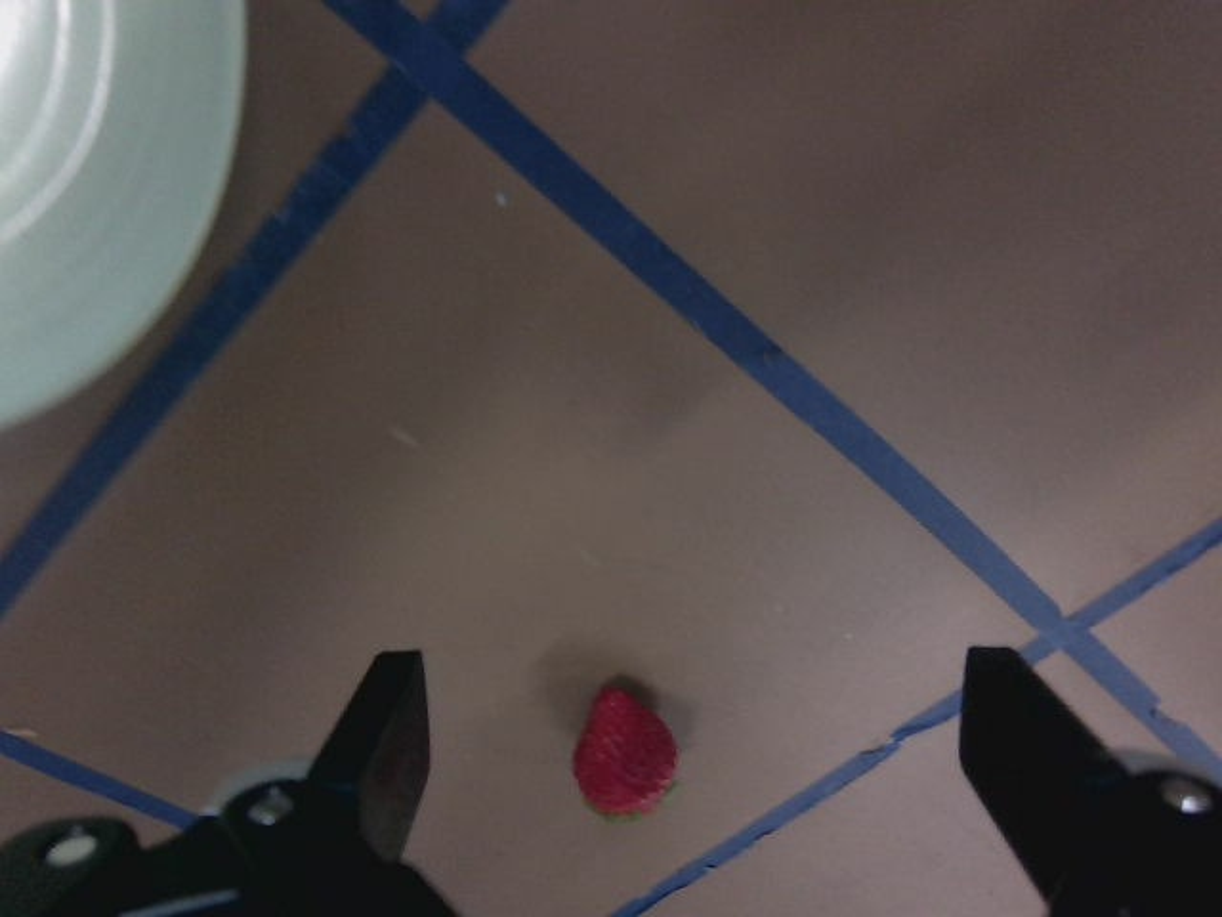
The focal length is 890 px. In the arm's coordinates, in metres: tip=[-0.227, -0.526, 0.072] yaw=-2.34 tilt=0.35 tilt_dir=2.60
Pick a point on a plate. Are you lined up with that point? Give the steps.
Plate: pixel (121, 90)
Where the gripper would land: (651, 451)
Error right in the image ≈ -0.098 m
Error up in the image ≈ 0.091 m
Image right, in the arm's axes = (cos(yaw), sin(yaw)) = (cos(-2.34), sin(-2.34)) = (-0.696, -0.718)
Image up, in the arm's axes = (-sin(yaw), cos(yaw)) = (0.718, -0.696)
Move = error right · image right + error up · image up = -0.098 · (-0.696, -0.718) + 0.091 · (0.718, -0.696) = (0.134, 0.007) m
Target = tip + move = (-0.227, -0.526) + (0.134, 0.007) = (-0.093, -0.519) m
Distance to move = √(0.134² + 0.007²) = 0.134 m
Lined up (within 0.02 m)? 0.134 ≥ 0.02, so no
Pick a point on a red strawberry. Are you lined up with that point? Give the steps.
Red strawberry: pixel (625, 759)
Where the gripper would land: (651, 451)
Error right in the image ≈ -0.011 m
Error up in the image ≈ -0.092 m
Image right, in the arm's axes = (cos(yaw), sin(yaw)) = (cos(-2.34), sin(-2.34)) = (-0.696, -0.718)
Image up, in the arm's axes = (-sin(yaw), cos(yaw)) = (0.718, -0.696)
Move = error right · image right + error up · image up = -0.011 · (-0.696, -0.718) + (-0.092) · (0.718, -0.696) = (-0.058, 0.072) m
Target = tip + move = (-0.227, -0.526) + (-0.058, 0.072) = (-0.285, -0.454) m
Distance to move = √((-0.058)² + 0.072²) = 0.092 m
Lined up (within 0.02 m)? 0.092 ≥ 0.02, so no
